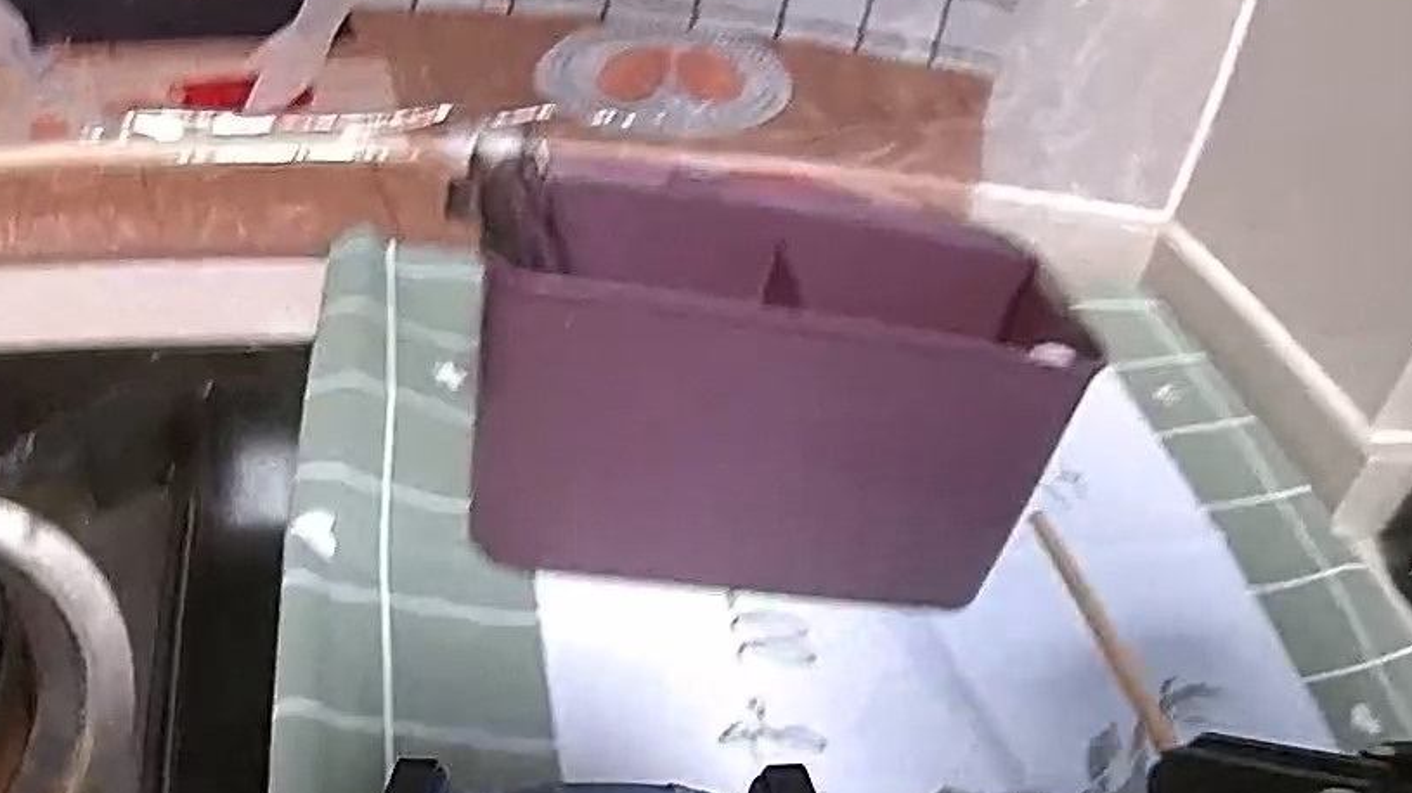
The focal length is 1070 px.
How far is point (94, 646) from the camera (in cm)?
28.6
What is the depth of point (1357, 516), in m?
0.425
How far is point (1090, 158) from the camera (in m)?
0.515
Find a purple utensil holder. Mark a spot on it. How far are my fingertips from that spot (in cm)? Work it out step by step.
Where the fingertips would meet: pixel (593, 785), depth: about 13.1 cm
Purple utensil holder: pixel (778, 388), depth: about 29.8 cm
Forward = object depth - fingertip depth = 29.8 - 13.1 = 16.7 cm
Right of the fingertips: about 5.2 cm
Down from the fingertips: about -6.8 cm
Distance = sqrt(forward^2 + right^2 + down^2) = sqrt(16.7^2 + 5.2^2 + (-6.8)^2) = 18.8 cm
